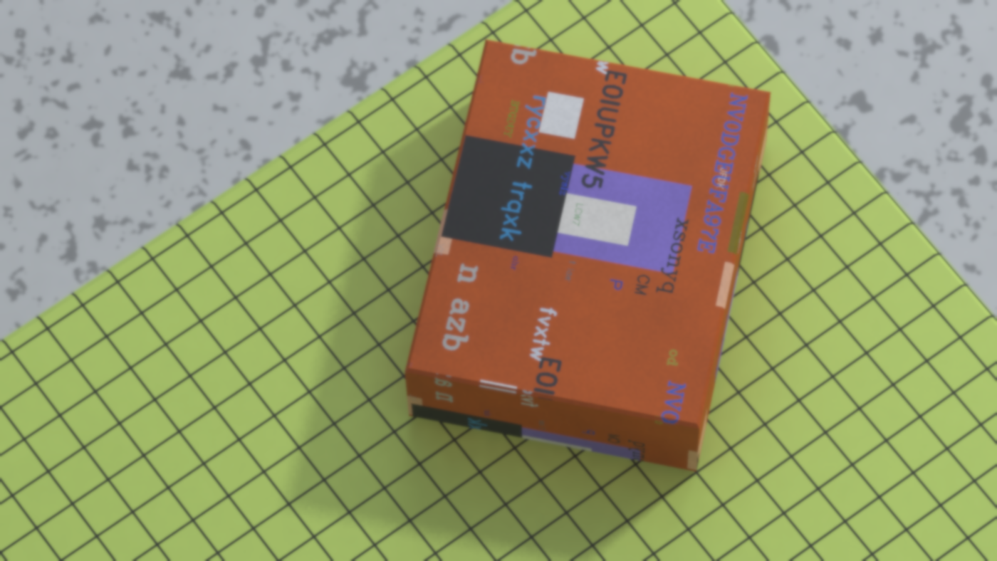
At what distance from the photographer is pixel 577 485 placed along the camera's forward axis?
974mm

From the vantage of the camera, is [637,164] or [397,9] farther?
[397,9]

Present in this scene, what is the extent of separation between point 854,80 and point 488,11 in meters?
0.15

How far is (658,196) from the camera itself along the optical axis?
3.191 feet

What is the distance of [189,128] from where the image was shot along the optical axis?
1773 mm

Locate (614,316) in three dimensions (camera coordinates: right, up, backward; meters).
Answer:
(0.026, -0.008, -0.961)

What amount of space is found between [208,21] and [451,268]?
840mm

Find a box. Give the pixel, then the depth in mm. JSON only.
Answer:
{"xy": [588, 255], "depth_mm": 967}

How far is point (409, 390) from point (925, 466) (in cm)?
11.8

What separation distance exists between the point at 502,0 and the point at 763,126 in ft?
2.69

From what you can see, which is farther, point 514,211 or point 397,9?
point 397,9

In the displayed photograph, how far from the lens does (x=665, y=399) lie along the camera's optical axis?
95.3cm

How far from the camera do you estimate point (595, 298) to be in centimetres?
96.3

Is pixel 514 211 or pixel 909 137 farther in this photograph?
pixel 909 137

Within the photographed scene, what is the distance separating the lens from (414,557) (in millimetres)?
968

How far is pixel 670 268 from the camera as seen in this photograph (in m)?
0.96

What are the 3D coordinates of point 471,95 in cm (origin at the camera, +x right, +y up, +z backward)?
(-0.6, 4.3, -101.4)

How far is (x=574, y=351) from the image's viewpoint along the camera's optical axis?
95.8 centimetres
